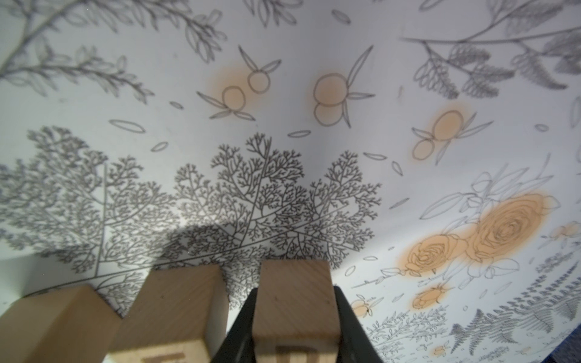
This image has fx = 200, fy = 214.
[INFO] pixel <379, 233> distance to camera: 9.5 centimeters.
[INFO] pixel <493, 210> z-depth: 9.8 centimeters.
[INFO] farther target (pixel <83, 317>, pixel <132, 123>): Pixel <83, 317>.
